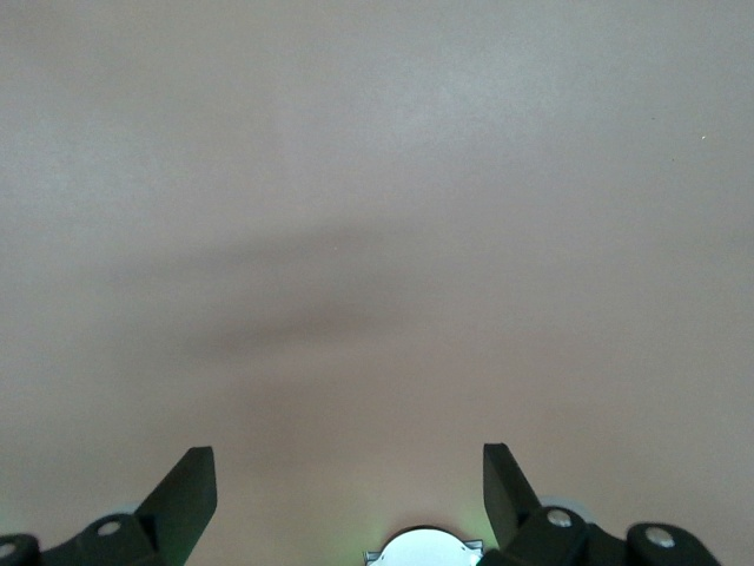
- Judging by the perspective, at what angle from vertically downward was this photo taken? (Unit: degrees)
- 16 deg.
